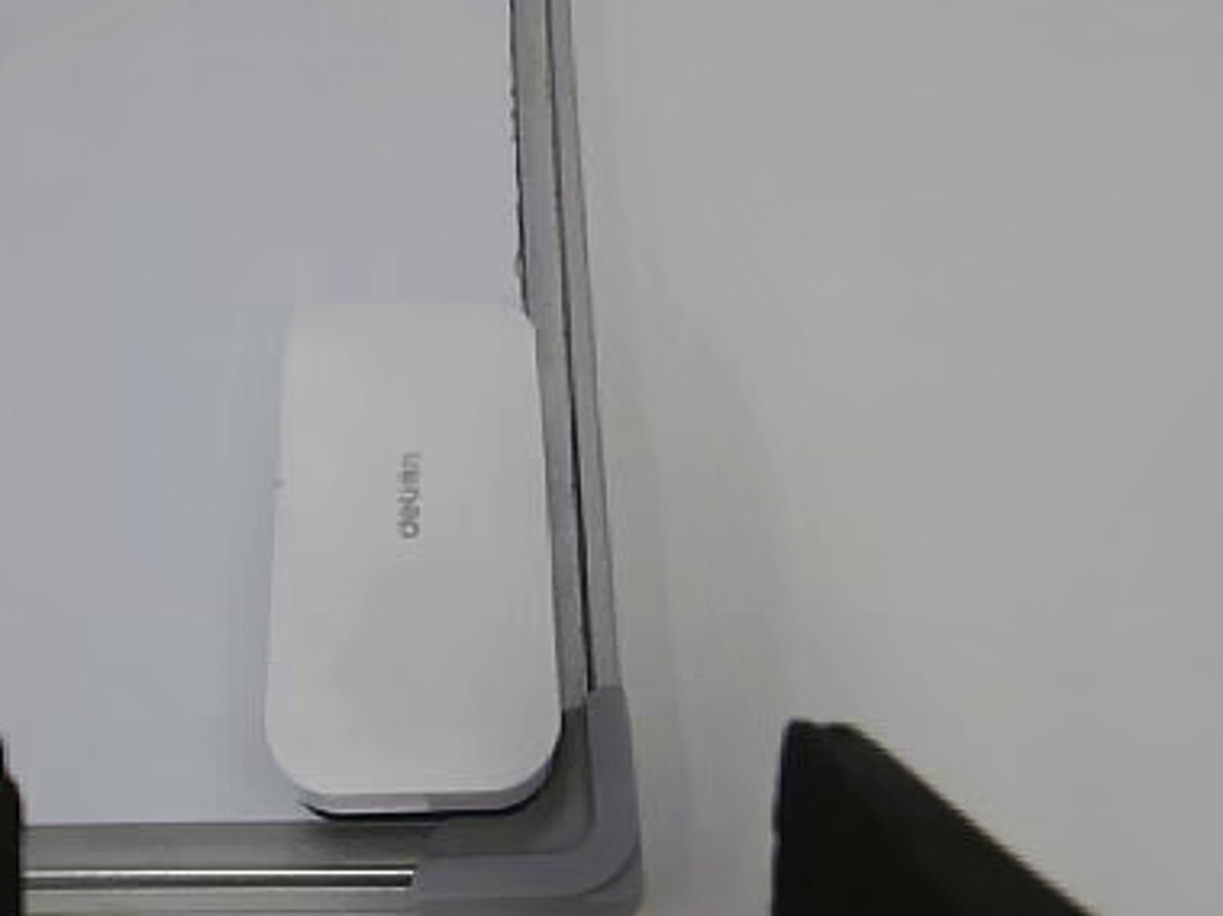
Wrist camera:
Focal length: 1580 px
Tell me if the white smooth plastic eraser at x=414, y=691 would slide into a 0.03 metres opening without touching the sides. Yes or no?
No

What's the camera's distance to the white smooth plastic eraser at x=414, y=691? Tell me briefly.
Looks like 0.327 metres.

